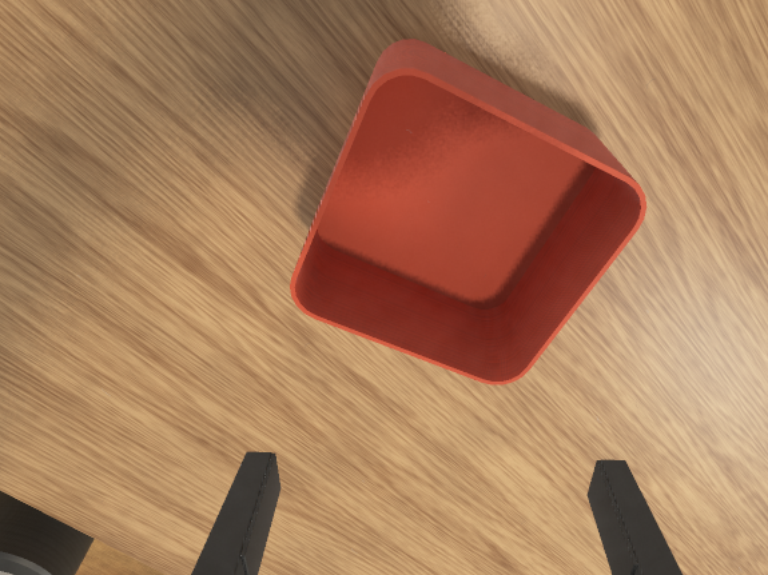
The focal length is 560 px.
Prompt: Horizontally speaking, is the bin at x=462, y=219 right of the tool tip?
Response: Yes

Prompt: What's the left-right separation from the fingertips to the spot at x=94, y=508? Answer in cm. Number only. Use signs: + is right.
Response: -24.1

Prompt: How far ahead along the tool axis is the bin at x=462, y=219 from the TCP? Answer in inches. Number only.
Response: 7.0

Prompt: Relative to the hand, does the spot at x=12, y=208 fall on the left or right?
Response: left

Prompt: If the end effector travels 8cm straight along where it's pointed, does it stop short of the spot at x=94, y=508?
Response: Yes

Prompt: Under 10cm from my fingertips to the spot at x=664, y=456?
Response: No

